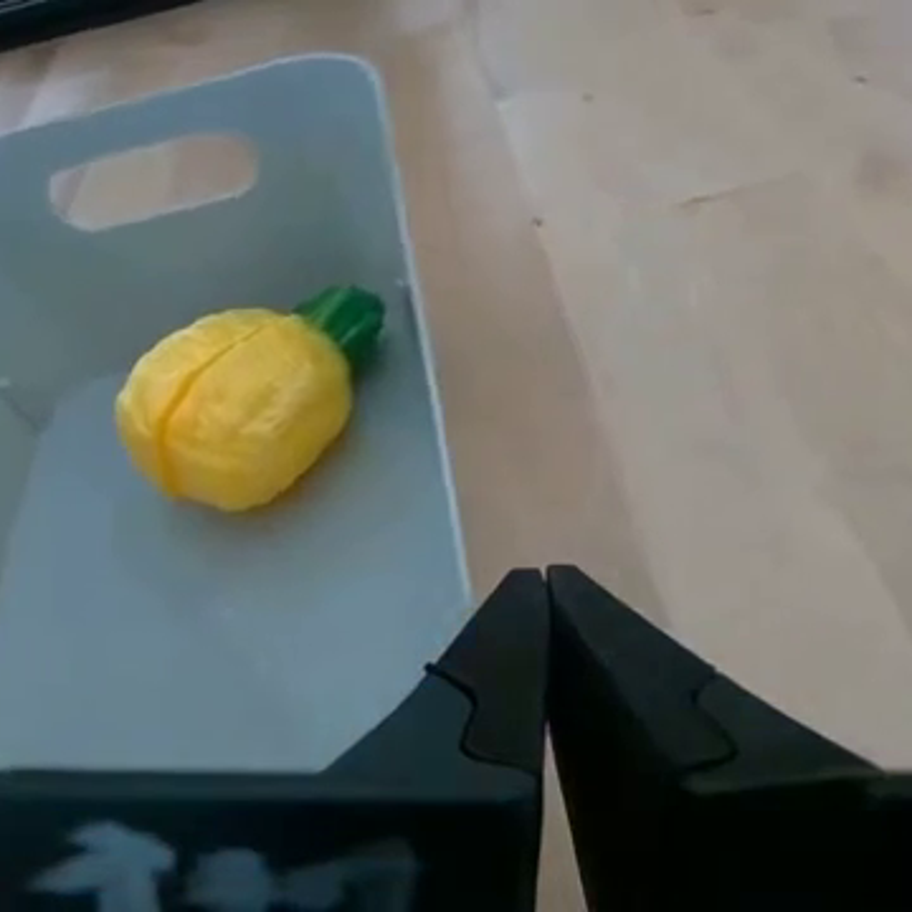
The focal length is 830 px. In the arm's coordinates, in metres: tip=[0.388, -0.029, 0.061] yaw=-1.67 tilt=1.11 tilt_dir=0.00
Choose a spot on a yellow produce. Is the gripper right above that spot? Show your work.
Yellow produce: at (234, 396)
Going straight down, the gripper lands at: (582, 788)
Offset right in the image ≈ -0.071 m
Offset up in the image ≈ 0.082 m
Image right, in the arm's axes = (cos(yaw), sin(yaw)) = (cos(-1.67), sin(-1.67)) = (-0.099, -0.995)
Image up, in the arm's axes = (-sin(yaw), cos(yaw)) = (0.995, -0.099)
Move = offset right * image right + offset up * image up = -0.071 * (-0.099, -0.995) + 0.082 * (0.995, -0.099) = (0.089, 0.063) m
Target = tip + move = (0.388, -0.029) + (0.089, 0.063) = (0.477, 0.034) m
Distance to move = sqrt(0.089^2 + 0.063^2) = 0.109 m
Lined up (within 0.02 m)? 0.109 >= 0.02, so no
